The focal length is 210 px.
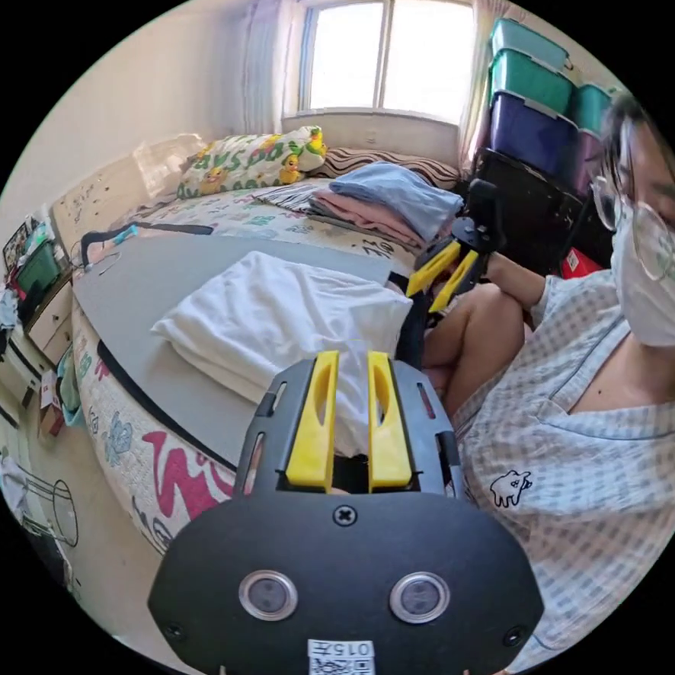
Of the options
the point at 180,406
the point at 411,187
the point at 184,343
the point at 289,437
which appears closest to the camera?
the point at 289,437

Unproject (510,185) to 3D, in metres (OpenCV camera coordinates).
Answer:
(0.813, -0.752, 0.657)

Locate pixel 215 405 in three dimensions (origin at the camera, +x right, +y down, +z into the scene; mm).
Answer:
(-169, 91, 258)

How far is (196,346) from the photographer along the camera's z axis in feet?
1.018

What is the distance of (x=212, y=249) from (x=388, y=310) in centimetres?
56.2

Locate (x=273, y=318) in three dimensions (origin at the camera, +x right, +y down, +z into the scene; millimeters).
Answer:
(-107, -33, 346)

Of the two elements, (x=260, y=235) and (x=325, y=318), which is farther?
(x=260, y=235)

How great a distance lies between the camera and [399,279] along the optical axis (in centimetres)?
45.5

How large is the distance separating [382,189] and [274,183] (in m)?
1.017

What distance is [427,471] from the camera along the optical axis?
57mm

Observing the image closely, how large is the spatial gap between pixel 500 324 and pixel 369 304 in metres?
0.307

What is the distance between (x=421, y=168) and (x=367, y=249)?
117.8 cm

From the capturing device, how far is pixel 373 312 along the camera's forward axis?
35.1cm

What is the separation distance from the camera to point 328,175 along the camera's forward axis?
1398mm

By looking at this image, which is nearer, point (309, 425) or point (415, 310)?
point (309, 425)

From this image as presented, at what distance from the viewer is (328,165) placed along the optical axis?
135.3 centimetres

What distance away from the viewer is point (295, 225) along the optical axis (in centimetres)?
67.9

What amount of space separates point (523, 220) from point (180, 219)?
180.1cm

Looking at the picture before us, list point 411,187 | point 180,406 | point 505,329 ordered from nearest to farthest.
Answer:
point 180,406 < point 505,329 < point 411,187

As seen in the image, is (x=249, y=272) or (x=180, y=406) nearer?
(x=180, y=406)

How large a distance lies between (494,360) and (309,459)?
48.7cm

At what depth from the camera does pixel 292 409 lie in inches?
3.29

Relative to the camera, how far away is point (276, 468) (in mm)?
61
